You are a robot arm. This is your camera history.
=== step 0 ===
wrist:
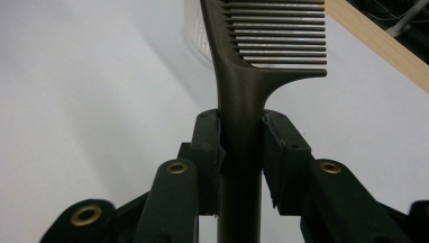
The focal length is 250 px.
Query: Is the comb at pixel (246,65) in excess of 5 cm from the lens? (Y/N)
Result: Y
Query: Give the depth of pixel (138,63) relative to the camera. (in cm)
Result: ~26.7 cm
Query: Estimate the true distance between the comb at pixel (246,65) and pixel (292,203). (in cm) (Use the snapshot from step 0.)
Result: ~4.9 cm
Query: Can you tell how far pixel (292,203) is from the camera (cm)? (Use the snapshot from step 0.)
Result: ~7.5 cm
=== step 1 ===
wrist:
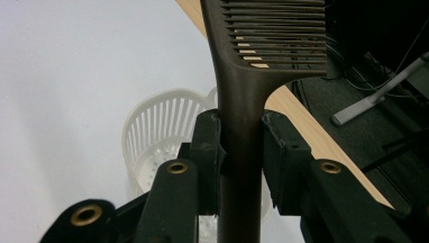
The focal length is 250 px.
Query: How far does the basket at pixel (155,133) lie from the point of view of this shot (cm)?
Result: ~26.2 cm
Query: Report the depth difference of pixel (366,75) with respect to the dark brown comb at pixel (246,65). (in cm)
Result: ~142.3 cm
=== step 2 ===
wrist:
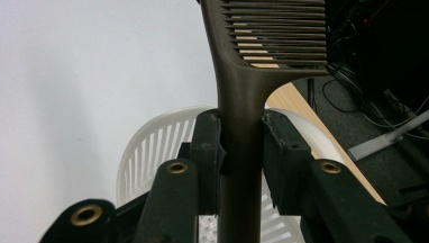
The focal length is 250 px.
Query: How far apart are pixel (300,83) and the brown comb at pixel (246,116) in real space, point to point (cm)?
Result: ~145.6 cm
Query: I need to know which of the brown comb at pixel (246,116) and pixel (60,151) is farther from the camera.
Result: pixel (60,151)
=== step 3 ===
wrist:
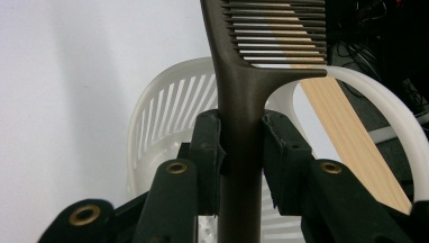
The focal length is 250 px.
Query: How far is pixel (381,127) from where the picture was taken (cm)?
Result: ~127.7 cm
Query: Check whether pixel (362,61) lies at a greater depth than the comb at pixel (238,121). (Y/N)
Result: Y
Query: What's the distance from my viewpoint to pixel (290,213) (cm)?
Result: ~7.8 cm
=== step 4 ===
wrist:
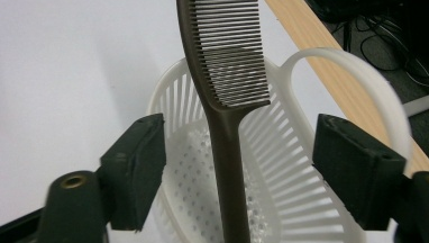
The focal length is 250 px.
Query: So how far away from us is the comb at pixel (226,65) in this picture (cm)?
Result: ~8.4 cm
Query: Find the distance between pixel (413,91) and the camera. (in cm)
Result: ~122.3 cm
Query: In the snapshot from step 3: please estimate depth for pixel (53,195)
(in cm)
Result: ~16.2 cm
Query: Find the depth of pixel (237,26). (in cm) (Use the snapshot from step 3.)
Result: ~9.1 cm
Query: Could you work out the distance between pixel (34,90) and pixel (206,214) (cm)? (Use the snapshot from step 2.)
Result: ~24.9 cm
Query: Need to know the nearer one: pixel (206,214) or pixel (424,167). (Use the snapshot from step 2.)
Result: pixel (206,214)
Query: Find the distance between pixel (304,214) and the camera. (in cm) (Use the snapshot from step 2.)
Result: ~7.2 cm
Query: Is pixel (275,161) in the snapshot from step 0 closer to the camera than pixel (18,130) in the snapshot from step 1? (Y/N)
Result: Y
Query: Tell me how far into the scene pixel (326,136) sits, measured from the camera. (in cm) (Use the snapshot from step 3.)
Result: ~26.8 cm
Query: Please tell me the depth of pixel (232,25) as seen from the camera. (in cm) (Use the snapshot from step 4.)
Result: ~8.3 cm
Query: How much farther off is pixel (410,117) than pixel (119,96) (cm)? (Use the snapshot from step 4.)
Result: ~92.0 cm
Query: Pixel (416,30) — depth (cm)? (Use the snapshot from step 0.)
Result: ~137.2 cm
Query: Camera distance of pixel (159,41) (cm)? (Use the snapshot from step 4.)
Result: ~26.9 cm
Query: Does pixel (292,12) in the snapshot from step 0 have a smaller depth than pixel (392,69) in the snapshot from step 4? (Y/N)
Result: Y
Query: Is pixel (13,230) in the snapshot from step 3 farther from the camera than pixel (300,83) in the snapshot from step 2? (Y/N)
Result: N
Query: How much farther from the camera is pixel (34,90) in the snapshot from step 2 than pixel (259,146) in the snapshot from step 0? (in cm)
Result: 15.2 cm
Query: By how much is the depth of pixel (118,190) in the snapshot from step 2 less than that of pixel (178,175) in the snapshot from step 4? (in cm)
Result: 7.8 cm
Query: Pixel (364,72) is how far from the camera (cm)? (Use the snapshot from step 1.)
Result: ~152.9 cm
